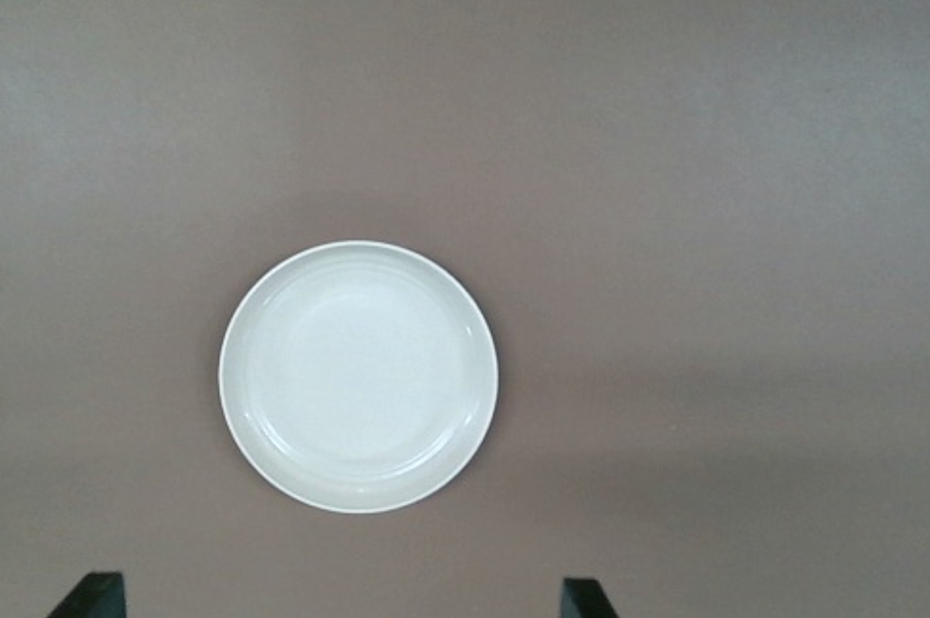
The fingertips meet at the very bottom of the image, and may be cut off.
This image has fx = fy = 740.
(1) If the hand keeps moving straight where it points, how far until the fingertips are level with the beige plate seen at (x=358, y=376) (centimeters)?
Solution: Around 38.1 cm
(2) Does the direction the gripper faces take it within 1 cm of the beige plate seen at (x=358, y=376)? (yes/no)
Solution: No
